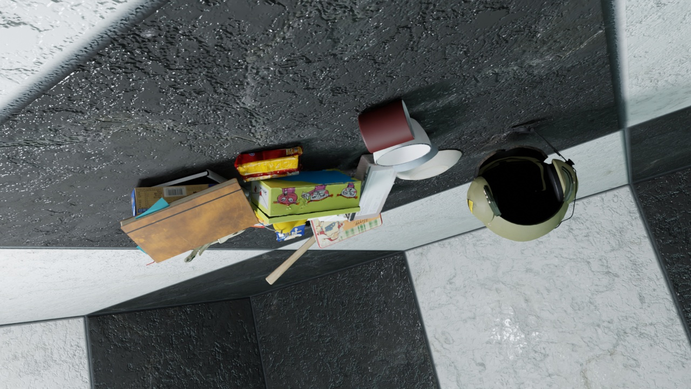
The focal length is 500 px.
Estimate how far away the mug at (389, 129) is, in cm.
89.9
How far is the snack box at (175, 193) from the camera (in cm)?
101.5
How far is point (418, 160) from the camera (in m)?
1.06
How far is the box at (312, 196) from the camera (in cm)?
108.8
